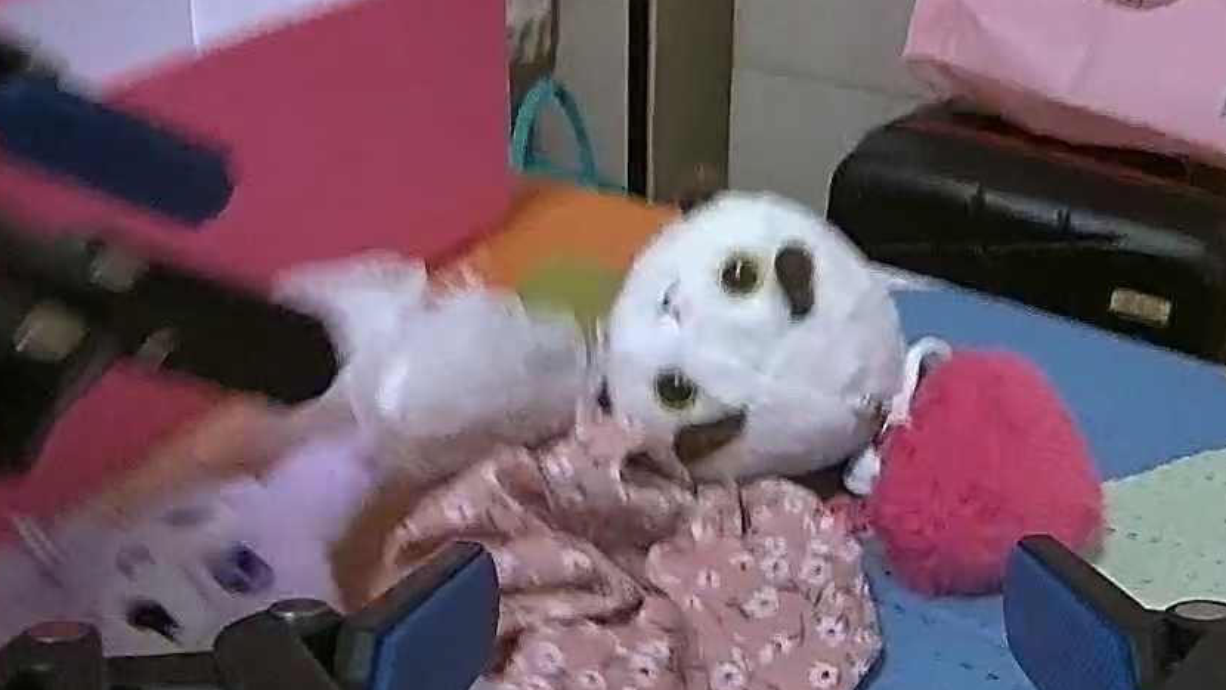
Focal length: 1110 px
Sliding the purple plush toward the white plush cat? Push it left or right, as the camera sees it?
right
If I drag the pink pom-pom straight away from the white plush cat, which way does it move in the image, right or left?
right
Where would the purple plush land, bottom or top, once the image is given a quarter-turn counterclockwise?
bottom
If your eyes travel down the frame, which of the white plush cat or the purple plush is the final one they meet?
the purple plush
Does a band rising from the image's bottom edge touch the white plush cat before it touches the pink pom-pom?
no
